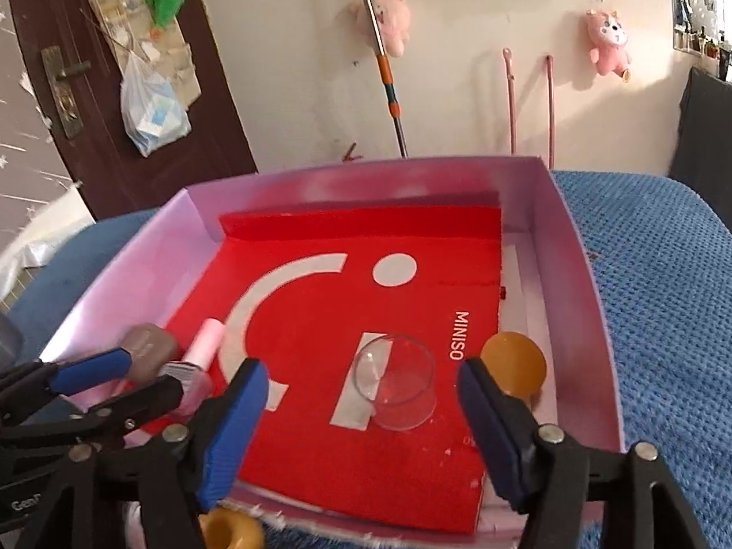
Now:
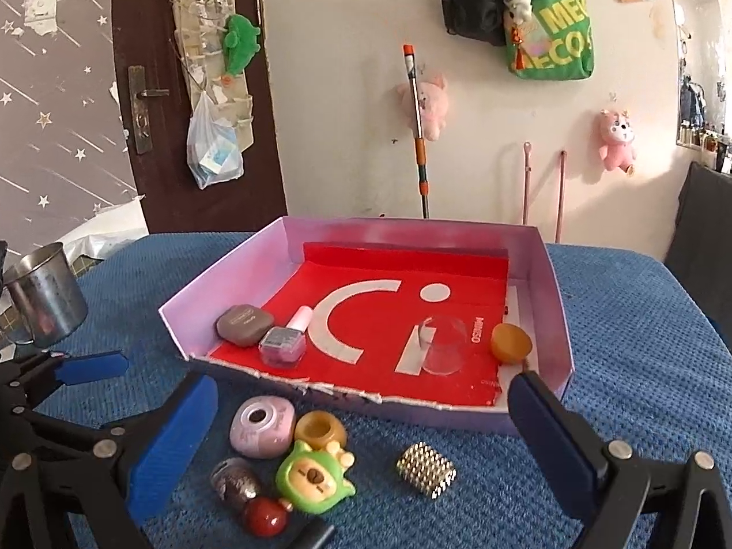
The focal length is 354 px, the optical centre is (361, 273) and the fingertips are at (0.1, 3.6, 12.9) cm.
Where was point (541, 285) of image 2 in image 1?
[553, 241]
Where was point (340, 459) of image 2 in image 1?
out of view
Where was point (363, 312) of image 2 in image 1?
[294, 314]
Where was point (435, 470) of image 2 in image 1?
out of view
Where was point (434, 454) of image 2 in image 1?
out of view
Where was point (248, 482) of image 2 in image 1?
out of view
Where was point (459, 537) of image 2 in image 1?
out of view
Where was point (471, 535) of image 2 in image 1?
out of view
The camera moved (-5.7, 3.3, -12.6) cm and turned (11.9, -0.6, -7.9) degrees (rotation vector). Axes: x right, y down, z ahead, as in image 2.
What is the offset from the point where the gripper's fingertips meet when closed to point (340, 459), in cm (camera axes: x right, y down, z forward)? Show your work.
Match in image 1: out of view, so can't triangulate
Depth ≈ 19.2 cm
Right of the camera ≈ -1.2 cm
Down from the camera ≈ 11.2 cm
Offset = (right, down, depth) - fingertips = (-1.2, 11.2, 19.2) - (0.1, 3.6, 12.9) = (-1.3, 7.6, 6.3) cm
Between the fingers? no
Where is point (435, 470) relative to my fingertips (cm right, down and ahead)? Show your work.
Match in image 1: out of view, so can't triangulate
Depth ≈ 18.2 cm
Right of the camera ≈ 4.4 cm
Down from the camera ≈ 11.5 cm
Offset = (right, down, depth) - fingertips = (4.4, 11.5, 18.2) - (0.1, 3.6, 12.9) = (4.3, 7.9, 5.3) cm
Between the fingers? no
